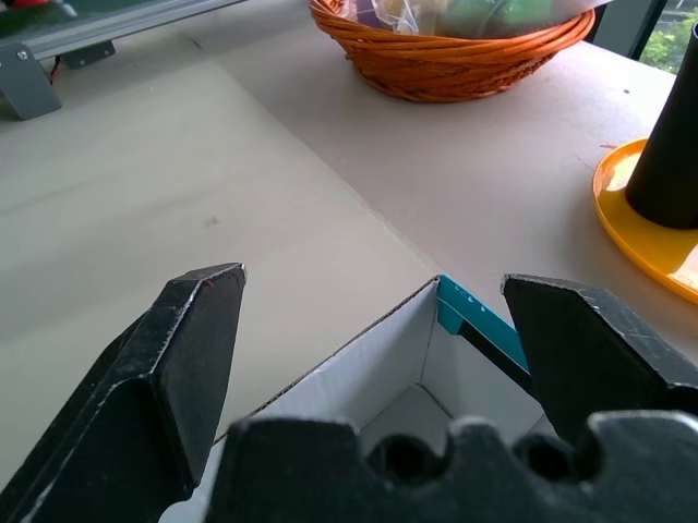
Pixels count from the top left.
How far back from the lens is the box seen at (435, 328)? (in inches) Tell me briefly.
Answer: 7.1 inches.
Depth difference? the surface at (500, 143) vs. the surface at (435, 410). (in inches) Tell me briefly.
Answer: Around 5.8 inches, I think.
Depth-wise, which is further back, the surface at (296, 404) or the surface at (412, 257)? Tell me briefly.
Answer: The surface at (412, 257), I'd say.
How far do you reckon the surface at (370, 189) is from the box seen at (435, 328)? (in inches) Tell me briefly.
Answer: It comes to 6.6 inches.
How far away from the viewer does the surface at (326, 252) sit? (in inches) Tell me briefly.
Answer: The camera is 11.2 inches from the surface at (326, 252).
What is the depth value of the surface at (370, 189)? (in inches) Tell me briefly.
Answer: The camera is 12.8 inches from the surface at (370, 189).
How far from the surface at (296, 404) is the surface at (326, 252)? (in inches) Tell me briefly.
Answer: Around 5.8 inches, point to point.
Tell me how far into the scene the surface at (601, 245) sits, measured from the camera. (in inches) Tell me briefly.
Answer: Maybe 10.9 inches.
